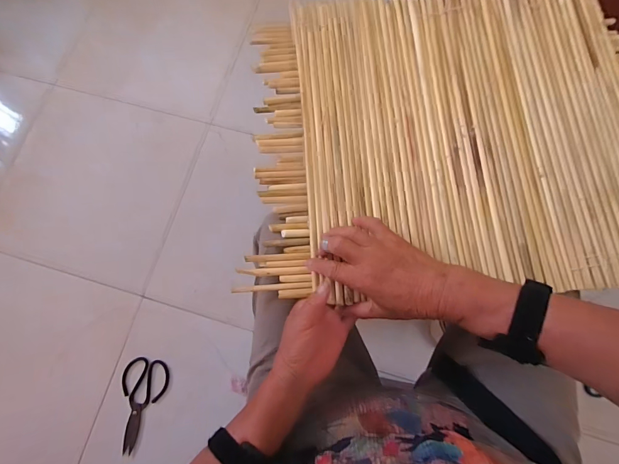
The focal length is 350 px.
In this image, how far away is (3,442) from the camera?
0.80m

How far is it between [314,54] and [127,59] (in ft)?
2.66

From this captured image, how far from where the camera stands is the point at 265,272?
0.42 meters

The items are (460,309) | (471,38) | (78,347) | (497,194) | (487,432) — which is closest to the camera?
(460,309)

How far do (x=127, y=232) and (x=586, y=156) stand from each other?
928 mm

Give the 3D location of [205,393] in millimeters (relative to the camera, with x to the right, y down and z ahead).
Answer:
(-245, 374, 825)

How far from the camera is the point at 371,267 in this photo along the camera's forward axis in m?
0.37

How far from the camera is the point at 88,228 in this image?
2.929 ft

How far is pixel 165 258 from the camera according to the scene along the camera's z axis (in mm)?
875

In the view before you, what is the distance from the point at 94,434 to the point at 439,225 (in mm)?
855

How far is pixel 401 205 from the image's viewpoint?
445 mm

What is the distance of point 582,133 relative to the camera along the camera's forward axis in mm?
463

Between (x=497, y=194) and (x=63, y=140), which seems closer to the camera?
(x=497, y=194)

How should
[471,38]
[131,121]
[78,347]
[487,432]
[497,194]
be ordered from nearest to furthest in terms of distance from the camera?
[487,432] < [497,194] < [471,38] < [78,347] < [131,121]

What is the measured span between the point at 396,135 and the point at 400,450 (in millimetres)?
350

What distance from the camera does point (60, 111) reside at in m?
0.97

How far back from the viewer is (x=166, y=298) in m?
0.85

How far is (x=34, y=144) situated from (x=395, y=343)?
1.13 metres

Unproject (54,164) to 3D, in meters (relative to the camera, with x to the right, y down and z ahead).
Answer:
(-0.709, -0.187, 0.932)

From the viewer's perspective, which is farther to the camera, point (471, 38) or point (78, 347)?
point (78, 347)

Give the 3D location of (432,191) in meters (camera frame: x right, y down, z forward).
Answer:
(0.152, -0.051, 0.449)

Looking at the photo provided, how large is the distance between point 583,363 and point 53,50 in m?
1.42

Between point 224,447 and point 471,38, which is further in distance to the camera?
point 471,38
